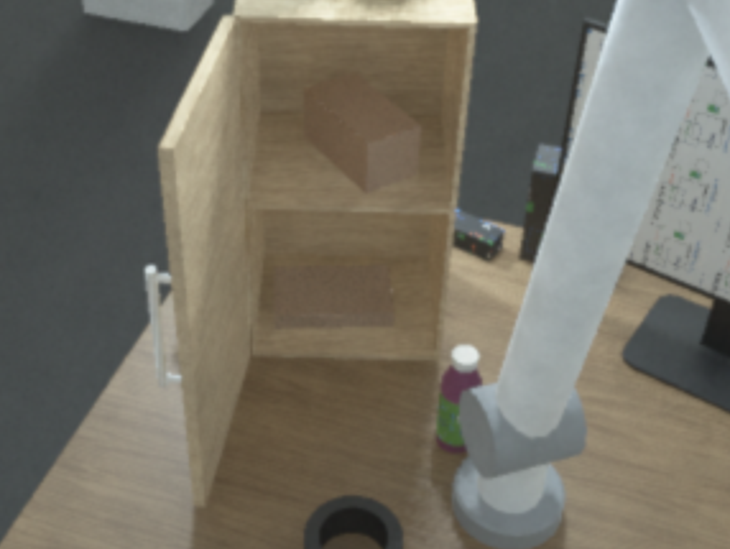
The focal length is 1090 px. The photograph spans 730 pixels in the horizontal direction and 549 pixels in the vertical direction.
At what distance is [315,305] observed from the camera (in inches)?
58.92

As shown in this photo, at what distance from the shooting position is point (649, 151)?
838 millimetres

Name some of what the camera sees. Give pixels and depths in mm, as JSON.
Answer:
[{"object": "bottle", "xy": [450, 394], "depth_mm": 1291}]

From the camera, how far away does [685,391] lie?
1438mm

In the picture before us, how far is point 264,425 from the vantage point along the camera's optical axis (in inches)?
54.19

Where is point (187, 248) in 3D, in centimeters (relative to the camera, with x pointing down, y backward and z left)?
(-2.5, -104.2, 16.9)

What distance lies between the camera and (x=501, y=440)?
1.146 metres

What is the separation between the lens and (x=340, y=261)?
160.6 cm

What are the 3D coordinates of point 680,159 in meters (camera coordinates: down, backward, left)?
(-0.142, -1.344, -0.389)

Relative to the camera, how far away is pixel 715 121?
4.224 ft

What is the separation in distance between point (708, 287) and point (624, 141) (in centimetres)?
65.5

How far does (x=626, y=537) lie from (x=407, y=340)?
15.22 inches

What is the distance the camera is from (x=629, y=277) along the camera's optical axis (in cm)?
161.3
